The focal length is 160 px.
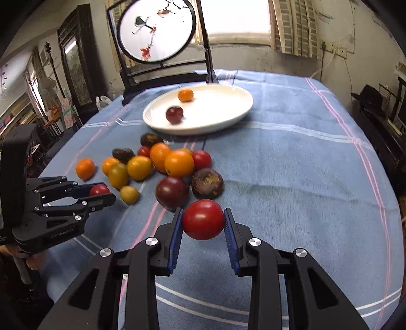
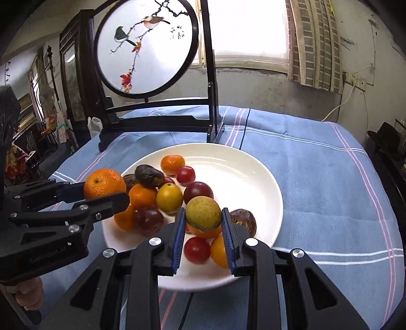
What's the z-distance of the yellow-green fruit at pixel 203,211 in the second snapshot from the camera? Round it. 4 in.
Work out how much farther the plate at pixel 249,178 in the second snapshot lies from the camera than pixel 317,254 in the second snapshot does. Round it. 4 in.
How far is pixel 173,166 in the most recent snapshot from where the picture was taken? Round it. 10 in.
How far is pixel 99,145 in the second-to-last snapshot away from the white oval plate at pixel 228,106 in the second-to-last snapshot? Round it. 13 in.
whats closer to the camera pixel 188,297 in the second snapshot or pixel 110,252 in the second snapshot Pixel 110,252 in the second snapshot.
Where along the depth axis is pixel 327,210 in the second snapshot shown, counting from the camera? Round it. 7 in.
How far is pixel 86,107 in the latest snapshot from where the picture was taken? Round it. 42 in.
